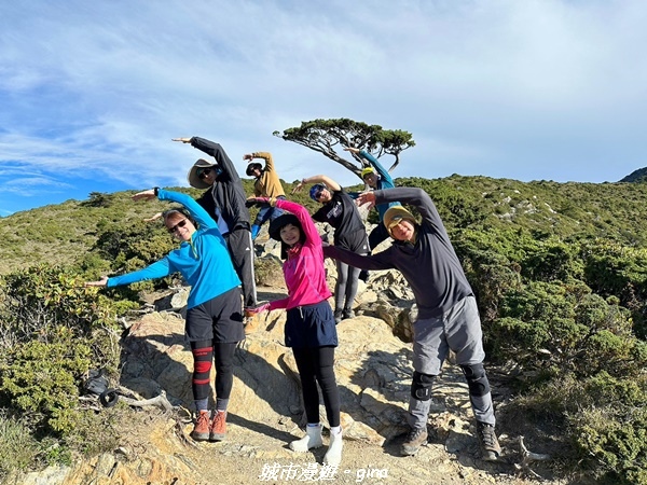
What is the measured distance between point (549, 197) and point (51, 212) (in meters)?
32.3

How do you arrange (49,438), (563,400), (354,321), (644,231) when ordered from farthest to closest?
(644,231) > (354,321) > (563,400) > (49,438)

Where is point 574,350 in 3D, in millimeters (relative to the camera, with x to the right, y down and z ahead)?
(2321, 1003, 4250)

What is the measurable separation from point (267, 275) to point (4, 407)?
15.1 feet

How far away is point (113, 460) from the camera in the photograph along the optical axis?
3232 millimetres

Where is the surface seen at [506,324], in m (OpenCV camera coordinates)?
(1.69, 0.76, 4.24)

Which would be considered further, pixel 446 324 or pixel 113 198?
pixel 113 198

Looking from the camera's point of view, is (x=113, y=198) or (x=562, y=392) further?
(x=113, y=198)

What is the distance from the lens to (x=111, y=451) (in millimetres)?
3295

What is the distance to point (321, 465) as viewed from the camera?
11.5ft

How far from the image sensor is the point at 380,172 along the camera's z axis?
5402 mm

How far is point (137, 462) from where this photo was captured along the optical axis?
324 centimetres

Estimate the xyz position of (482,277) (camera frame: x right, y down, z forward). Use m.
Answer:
(2.04, 0.45, 5.89)

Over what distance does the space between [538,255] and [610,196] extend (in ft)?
96.5

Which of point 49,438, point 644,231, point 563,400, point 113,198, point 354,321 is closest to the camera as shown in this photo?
point 49,438

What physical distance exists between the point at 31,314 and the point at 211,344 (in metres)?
1.90

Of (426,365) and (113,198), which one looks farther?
(113,198)

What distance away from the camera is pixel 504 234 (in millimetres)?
9531

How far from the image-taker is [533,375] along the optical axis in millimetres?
4441

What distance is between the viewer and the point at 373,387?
14.8 feet

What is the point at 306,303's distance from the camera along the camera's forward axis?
3.54 metres

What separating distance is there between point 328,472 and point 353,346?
1823 mm

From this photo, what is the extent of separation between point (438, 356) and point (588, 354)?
1.63 metres
